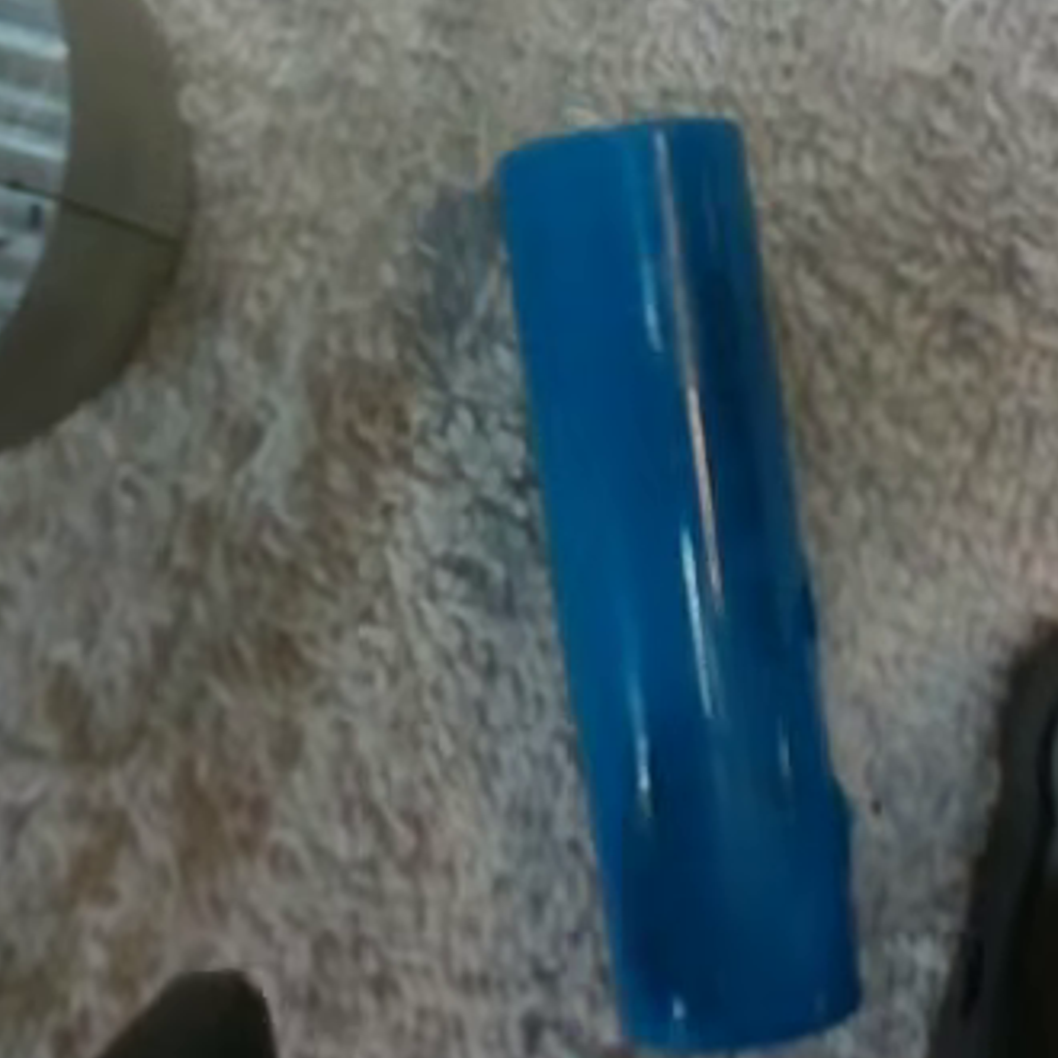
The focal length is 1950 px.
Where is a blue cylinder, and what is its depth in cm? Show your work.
Location: (687, 633)
Edges: (611, 131), (755, 1046)
Size in pixels = sqrt((755 - 611)**2 + (1046 - 131)**2) = 926 px
True size ~ 6.4 cm
Distance from the camera = focal length * true size / size in pixels = 1950 * 6.4 / 926 = 13.5 cm
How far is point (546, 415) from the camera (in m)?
0.138
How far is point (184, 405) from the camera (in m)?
0.149
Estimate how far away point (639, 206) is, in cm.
13.4
